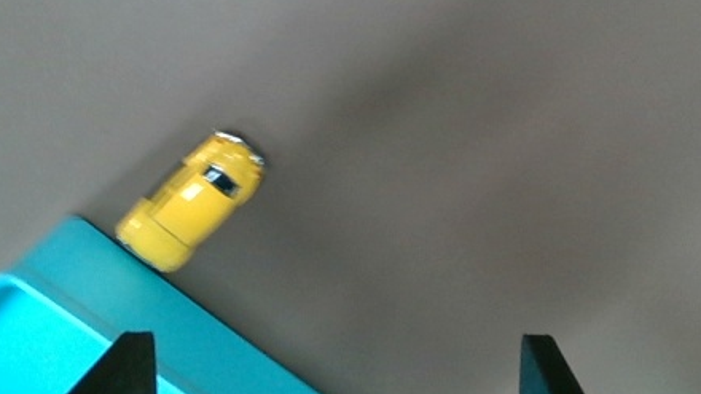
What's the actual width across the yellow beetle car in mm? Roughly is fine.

46 mm.

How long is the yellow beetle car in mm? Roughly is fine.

105 mm.

